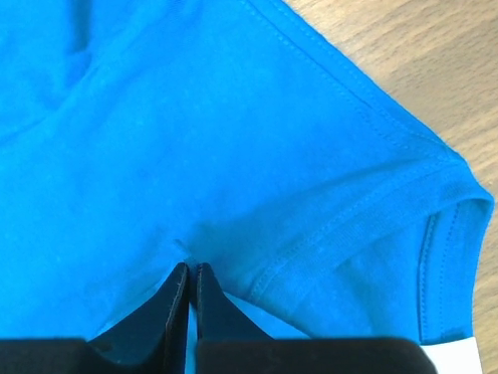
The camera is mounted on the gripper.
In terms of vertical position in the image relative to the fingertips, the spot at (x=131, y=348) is further down.
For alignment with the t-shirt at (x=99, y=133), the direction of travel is left.
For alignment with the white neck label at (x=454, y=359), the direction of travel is right.
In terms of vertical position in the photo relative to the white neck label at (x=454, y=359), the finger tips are further up.
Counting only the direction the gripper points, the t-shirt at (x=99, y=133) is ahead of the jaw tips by 52 mm.
